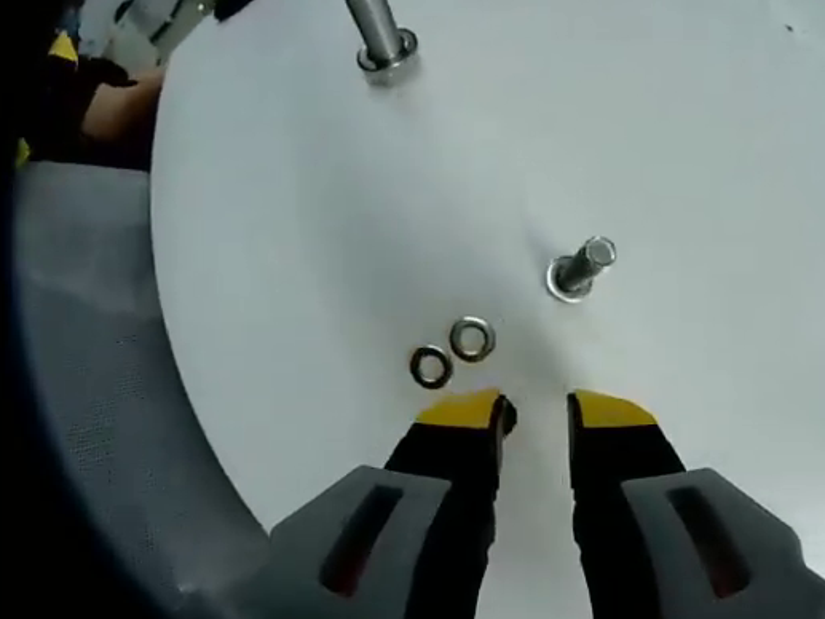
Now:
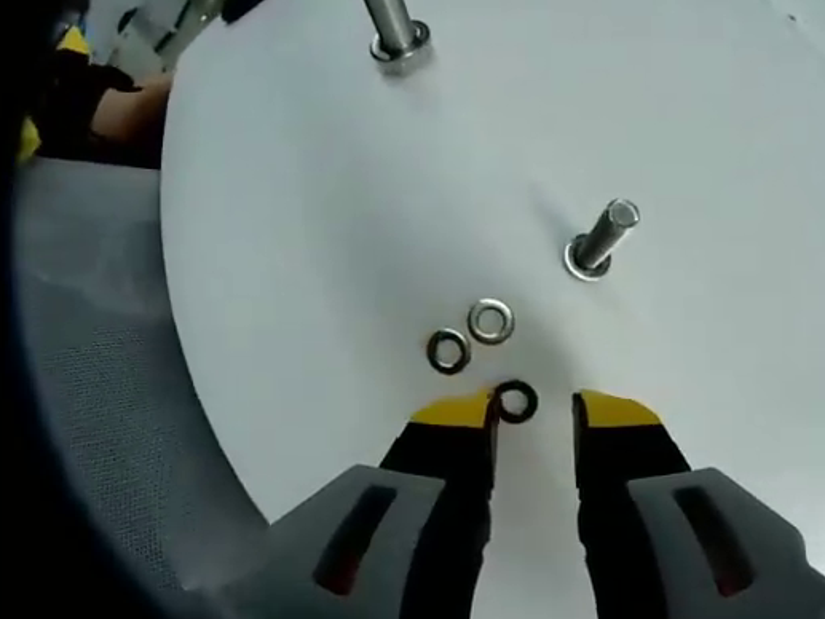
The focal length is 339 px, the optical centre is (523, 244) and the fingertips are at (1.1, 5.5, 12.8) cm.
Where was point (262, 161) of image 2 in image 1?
[251, 169]
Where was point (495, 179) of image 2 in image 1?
[480, 197]
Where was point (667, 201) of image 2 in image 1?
[653, 221]
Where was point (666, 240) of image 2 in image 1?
[650, 260]
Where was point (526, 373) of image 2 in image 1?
[508, 387]
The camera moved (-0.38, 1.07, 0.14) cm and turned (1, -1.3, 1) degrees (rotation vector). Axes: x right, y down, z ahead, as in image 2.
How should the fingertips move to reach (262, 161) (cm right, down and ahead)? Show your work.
Match in image 1: (251, 169)
Lens distortion: too large to triangulate
Depth ≈ 15.7 cm
Right of the camera ≈ -16.0 cm
Down from the camera ≈ -5.1 cm
From the fingertips = (right, down, depth) - fingertips = (-16.0, -5.1, 15.7) - (1.1, 5.5, 12.8) = (-17.1, -10.6, 2.9) cm
Is that point where the fingertips would close? no
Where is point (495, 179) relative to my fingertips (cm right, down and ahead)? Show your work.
Match in image 1: (480, 197)
Lens distortion: small
With the camera's turn undone = (480, 197) rotated by (-1, 1.3, -1) degrees = (487, 204)
Shift in y = 204 - 179 = 25 px
Pixels from centre = 204 - 244 = -40 px
Depth = (focal length · move down - pixels from centre · move ahead) / shift = (339 · 1.07 - (-40) · 0.14) / 25 = (362.73 - (-5.6)) / 25 = 368.33 / 25 = 14.7 cm
Right of the camera = (x - centre x) · depth / focal length = (495 - 523) · 14.7 / 339 = -1.2 cm
Down from the camera = (y - centre y) · depth / focal length = (179 - 244) · 14.7 / 339 = -2.8 cm
From the fingertips = (right, down, depth) - fingertips = (-1.2, -2.8, 14.7) - (1.1, 5.5, 12.8) = (-2.3, -8.3, 1.9) cm
Is that point where the fingertips would close? no
